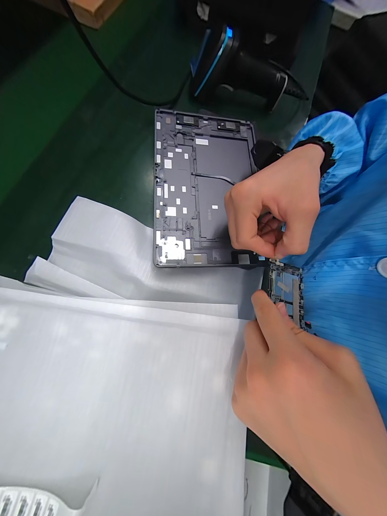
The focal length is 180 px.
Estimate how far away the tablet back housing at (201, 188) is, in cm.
26.2
